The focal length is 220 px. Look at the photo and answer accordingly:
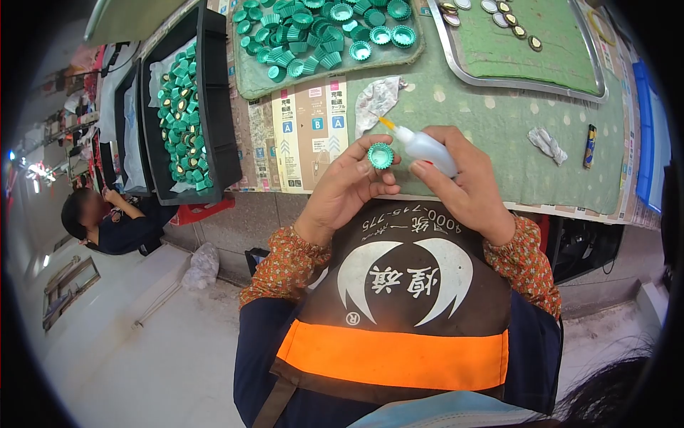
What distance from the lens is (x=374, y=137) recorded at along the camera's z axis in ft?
0.889

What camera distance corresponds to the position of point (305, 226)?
314 millimetres

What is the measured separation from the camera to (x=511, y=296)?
0.187 meters

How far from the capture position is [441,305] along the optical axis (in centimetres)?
20.1

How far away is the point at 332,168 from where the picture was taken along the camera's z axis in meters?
0.288

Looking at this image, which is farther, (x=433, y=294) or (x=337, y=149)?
(x=337, y=149)

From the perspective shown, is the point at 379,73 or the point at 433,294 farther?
the point at 379,73

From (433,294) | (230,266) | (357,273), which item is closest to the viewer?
(433,294)

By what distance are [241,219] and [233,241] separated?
0.281m

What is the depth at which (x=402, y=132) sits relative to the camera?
20.6cm

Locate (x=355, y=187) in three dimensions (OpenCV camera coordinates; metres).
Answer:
(0.017, -0.039, 0.319)

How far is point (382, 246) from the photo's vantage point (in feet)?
0.905

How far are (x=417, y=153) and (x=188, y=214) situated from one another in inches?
53.45

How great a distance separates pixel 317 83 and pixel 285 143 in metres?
0.121

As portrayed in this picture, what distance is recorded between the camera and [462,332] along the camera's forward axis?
0.568 feet

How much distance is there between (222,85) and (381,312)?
47.9cm

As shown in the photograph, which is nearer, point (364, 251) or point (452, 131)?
point (452, 131)

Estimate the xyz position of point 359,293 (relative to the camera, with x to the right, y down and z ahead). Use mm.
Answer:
(16, 87, 233)

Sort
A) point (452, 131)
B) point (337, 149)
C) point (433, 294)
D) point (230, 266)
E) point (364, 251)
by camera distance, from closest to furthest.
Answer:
point (452, 131)
point (433, 294)
point (364, 251)
point (337, 149)
point (230, 266)

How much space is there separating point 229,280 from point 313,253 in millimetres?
1924

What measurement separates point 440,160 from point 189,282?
83.97 inches

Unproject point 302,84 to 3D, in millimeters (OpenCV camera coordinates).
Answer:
(-71, -221, 323)

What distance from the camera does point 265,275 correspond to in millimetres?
349
